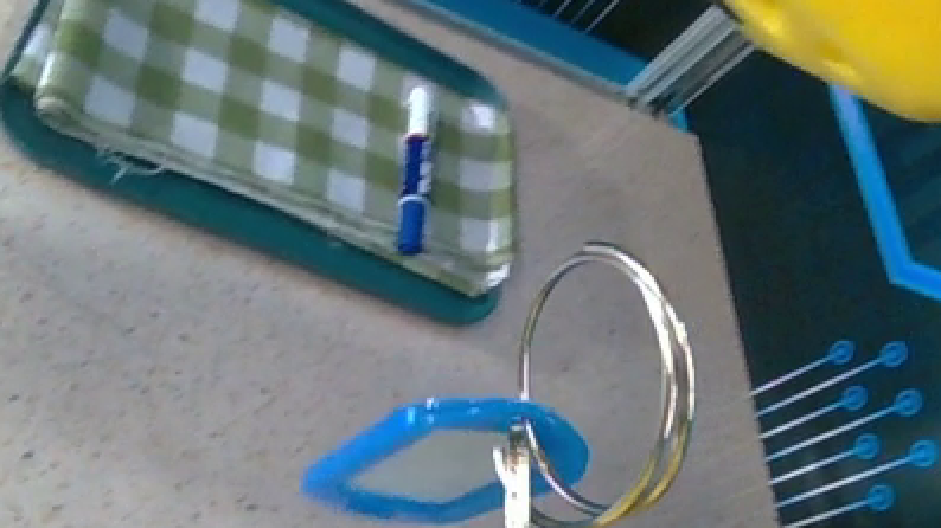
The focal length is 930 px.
Any idea how far the blue pen at (420, 100) is from the teal tray at (193, 202)? Measure in meters. -> Approximately 0.186 m
How long is the cloth from one end to the other? Measure in meters. -> Approximately 0.306 m
How far is the blue pen from me, looking through this camera? Measure in meters. -> Approximately 0.632 m
Distance of the teal tray from the lens? Measure in meters. -> Approximately 0.510 m
